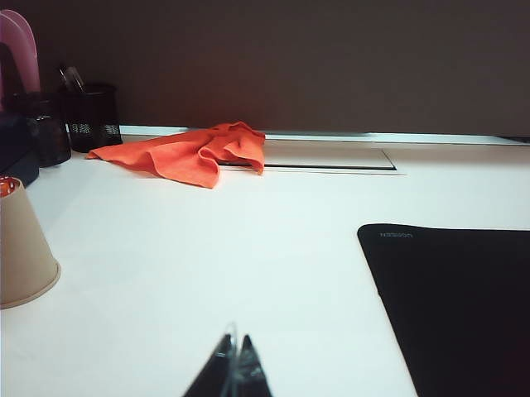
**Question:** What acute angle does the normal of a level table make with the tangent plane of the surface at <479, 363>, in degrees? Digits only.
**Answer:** 89

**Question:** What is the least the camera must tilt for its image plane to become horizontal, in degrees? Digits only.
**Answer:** 62

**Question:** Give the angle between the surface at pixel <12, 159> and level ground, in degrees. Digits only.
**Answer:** 85

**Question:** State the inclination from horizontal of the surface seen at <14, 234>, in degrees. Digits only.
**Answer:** 84

